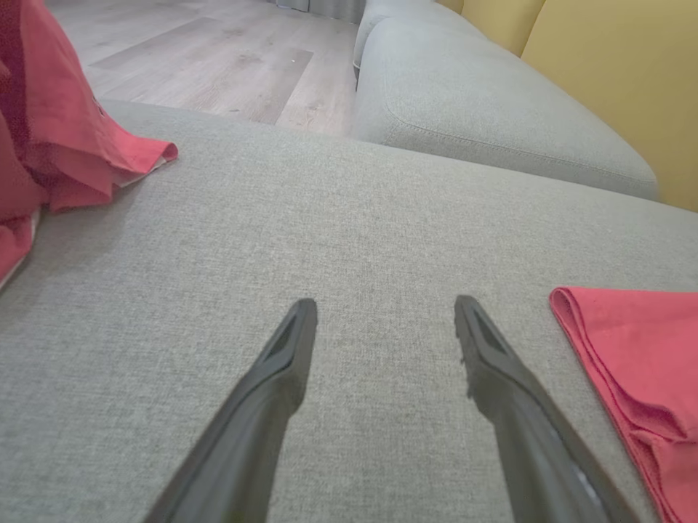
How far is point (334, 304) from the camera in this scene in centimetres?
18.6

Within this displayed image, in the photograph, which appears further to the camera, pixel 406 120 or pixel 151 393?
pixel 406 120

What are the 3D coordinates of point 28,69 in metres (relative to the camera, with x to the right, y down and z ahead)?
(-0.147, -0.088, 0.172)

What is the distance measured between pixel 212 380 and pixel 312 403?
0.04m

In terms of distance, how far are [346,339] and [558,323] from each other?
0.13 m

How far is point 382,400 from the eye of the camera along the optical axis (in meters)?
0.15

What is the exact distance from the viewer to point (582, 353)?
0.576 ft

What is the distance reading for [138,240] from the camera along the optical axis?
8.04 inches

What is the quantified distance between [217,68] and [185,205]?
1.66m

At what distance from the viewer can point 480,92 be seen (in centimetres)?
66.0

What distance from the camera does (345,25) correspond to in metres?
3.05

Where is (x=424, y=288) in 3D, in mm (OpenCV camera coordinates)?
(44, 15, 203)

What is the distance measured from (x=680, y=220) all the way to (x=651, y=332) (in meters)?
0.28

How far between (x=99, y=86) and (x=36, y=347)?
1.46 m

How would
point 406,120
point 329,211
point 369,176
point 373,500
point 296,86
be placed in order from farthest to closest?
point 296,86 > point 406,120 > point 369,176 > point 329,211 > point 373,500

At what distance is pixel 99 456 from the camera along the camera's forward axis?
0.13m

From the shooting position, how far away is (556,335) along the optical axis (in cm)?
18.9

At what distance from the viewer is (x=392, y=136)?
57.3 cm

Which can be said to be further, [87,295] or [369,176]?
[369,176]

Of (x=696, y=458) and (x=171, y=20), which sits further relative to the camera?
(x=171, y=20)

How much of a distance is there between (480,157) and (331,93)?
125.3 centimetres

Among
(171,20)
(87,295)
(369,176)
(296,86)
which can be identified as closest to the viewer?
(87,295)

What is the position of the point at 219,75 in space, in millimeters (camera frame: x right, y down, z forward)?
(-537, -776, 1549)
